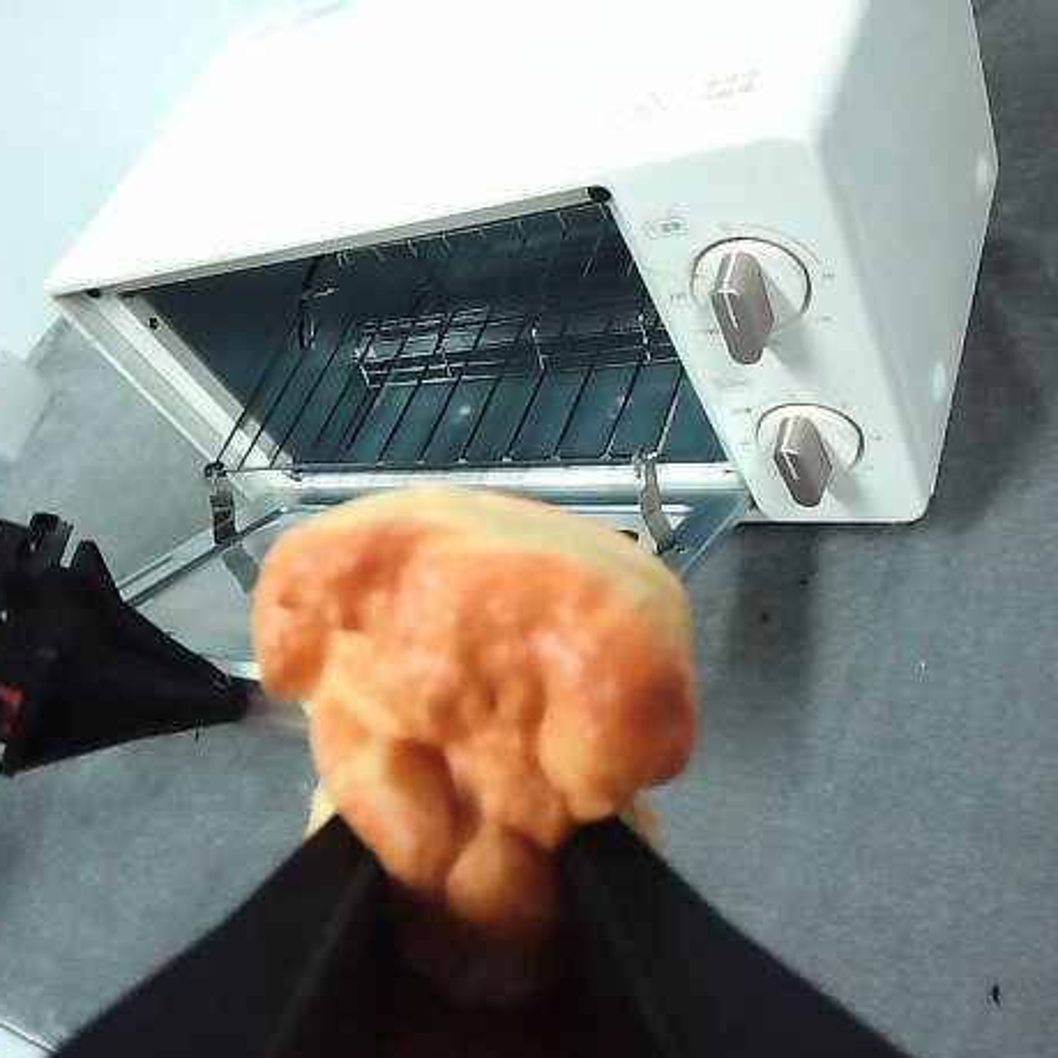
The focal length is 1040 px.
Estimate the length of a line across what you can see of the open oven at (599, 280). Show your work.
True size ≈ 40.4 cm
Edges: (59, 306), (978, 263)
Size in pixels = √((978 − 59)² + (306 − 263)²) = 920 px
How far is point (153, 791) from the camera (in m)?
0.55
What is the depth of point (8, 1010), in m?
0.51
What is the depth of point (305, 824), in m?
0.48
